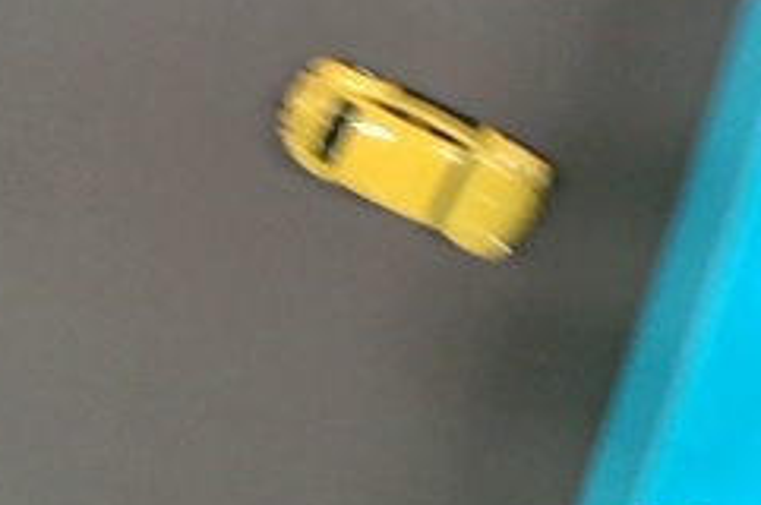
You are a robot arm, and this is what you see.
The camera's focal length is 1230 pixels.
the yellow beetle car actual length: 0.111 m
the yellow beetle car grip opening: 0.046 m
